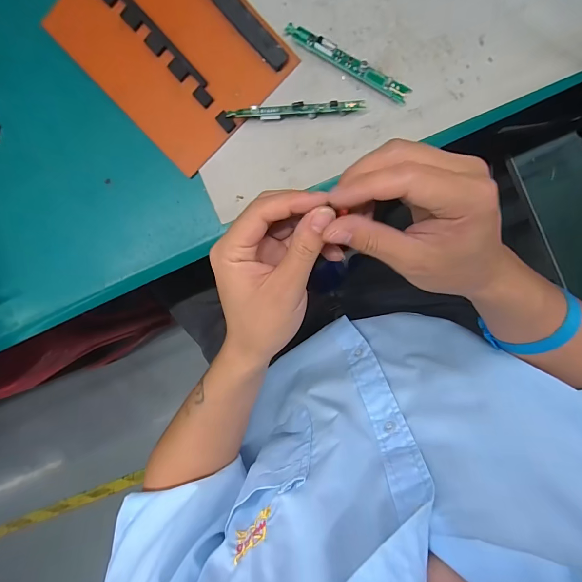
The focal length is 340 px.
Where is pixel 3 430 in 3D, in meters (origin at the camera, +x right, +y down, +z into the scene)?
(-1.051, 0.510, 1.242)

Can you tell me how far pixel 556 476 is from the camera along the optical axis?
21.5cm

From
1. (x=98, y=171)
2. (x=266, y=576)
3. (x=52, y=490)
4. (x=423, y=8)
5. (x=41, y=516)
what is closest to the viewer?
(x=266, y=576)

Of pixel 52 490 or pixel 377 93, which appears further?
pixel 52 490

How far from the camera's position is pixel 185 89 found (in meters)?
0.28

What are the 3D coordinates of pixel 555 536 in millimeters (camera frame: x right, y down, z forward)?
(148, 137, 190)

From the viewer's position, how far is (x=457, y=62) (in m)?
0.27

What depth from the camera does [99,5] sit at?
0.900 feet

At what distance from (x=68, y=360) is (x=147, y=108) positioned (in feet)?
2.13

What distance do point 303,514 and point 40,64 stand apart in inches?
16.31

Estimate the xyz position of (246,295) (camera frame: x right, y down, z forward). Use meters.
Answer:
(-0.030, 0.003, 0.228)

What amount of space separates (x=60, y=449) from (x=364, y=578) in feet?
5.13

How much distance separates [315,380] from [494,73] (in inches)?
12.62

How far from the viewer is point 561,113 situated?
0.49 metres

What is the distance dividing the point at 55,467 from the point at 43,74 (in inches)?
60.35

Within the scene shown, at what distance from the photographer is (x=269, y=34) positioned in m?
0.27

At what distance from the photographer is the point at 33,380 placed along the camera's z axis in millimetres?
689

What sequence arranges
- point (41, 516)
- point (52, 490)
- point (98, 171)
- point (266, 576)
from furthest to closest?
1. point (52, 490)
2. point (41, 516)
3. point (98, 171)
4. point (266, 576)

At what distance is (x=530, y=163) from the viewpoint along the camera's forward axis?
525mm

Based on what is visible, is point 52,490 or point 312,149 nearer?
point 312,149

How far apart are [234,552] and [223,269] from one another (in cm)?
21.1

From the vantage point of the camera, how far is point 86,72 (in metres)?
0.28

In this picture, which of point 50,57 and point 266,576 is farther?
point 50,57
